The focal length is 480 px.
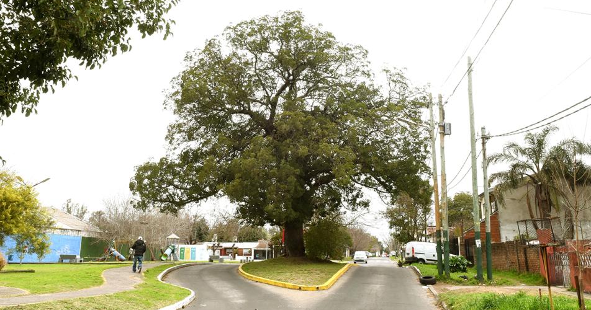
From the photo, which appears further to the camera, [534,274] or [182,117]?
[182,117]

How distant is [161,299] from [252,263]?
56.1 feet

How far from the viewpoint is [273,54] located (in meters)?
28.2

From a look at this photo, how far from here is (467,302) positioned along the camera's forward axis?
12.4 m

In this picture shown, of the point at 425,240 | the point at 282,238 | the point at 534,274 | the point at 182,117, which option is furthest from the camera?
the point at 425,240

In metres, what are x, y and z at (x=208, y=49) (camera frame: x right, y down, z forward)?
(-5.11, -6.24, 28.38)

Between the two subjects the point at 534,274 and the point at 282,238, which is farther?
the point at 282,238

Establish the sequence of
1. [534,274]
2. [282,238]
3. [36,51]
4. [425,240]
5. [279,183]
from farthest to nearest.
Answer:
1. [425,240]
2. [282,238]
3. [279,183]
4. [534,274]
5. [36,51]

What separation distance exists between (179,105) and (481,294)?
787 inches

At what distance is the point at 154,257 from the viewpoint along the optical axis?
52.6 m

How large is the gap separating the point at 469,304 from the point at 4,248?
4152cm

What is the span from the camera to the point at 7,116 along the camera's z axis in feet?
25.9

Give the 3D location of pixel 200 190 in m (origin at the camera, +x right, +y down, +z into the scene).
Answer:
(-5.50, 2.02, 27.78)

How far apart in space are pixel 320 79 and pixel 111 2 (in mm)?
21485

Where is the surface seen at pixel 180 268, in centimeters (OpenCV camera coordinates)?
(-688, 677, 2880)

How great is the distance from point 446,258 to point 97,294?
1508 cm

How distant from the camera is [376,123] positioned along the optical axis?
1062 inches

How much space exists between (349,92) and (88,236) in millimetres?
43070

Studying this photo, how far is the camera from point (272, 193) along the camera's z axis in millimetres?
24464

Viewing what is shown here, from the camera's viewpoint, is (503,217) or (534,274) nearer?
(534,274)

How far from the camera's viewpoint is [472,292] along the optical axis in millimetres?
15300

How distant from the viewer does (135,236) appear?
5375 centimetres

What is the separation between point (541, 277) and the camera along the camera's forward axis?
66.2ft
